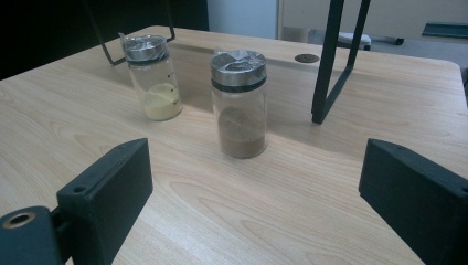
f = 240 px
Measuring horizontal pixel position from the image's left edge, is the brown spice jar located at x=238, y=102 farther from that edge than the yellow spice jar located at x=153, y=77?
1) yes
2) no
Answer:
1)
Because of the yellow spice jar located at x=153, y=77, which side of the frame is the risky lane, right or left?
1) left
2) right
Answer:
1)
